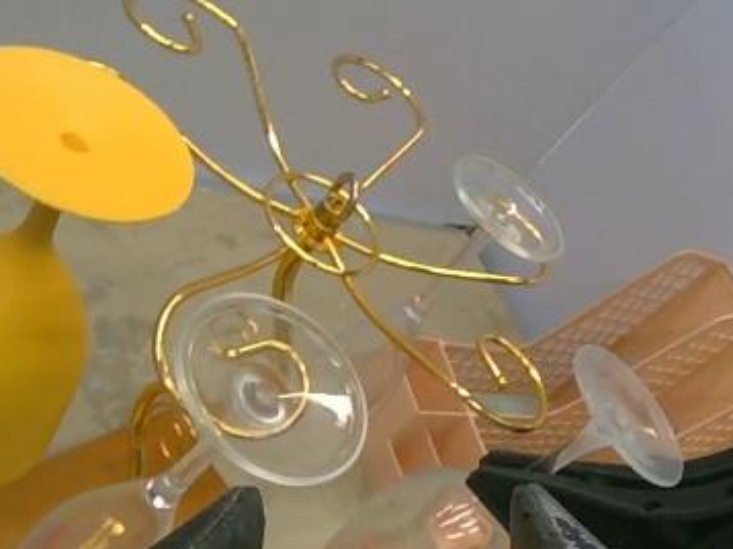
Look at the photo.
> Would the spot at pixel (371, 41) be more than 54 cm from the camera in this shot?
yep
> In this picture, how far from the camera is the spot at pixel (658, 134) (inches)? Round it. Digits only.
38
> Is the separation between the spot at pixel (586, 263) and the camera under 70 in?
yep
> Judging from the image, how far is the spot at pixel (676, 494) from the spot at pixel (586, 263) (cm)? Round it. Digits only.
73
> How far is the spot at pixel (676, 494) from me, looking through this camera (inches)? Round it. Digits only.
12
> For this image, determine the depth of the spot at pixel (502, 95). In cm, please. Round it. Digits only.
96
